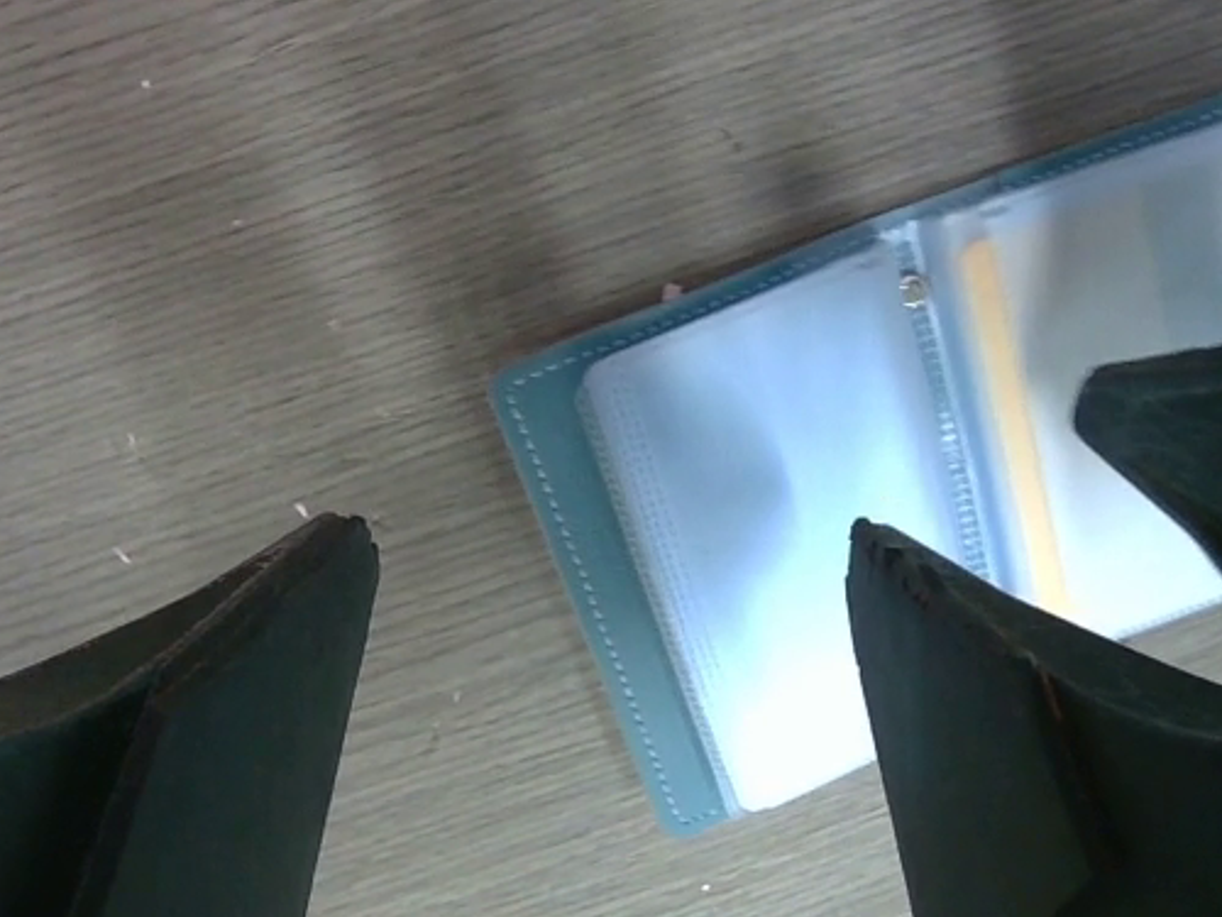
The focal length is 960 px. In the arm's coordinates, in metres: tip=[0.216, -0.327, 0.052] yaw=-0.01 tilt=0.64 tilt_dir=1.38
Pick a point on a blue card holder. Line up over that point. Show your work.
Blue card holder: at (937, 250)
Going straight down, the gripper lands at: (585, 481)
Error right in the image ~ 0.063 m
Error up in the image ~ 0.044 m
Image right, in the arm's axes = (cos(yaw), sin(yaw)) = (cos(-0.01), sin(-0.01)) = (1.000, -0.010)
Image up, in the arm's axes = (-sin(yaw), cos(yaw)) = (0.010, 1.000)
Move = error right * image right + error up * image up = 0.063 * (1.000, -0.010) + 0.044 * (0.010, 1.000) = (0.063, 0.043) m
Goal = tip + move = (0.216, -0.327) + (0.063, 0.043) = (0.279, -0.284) m
Distance to move = sqrt(0.063**2 + 0.043**2) = 0.076 m
Already lined up (within 0.02 m)? 0.076 >= 0.02, so no
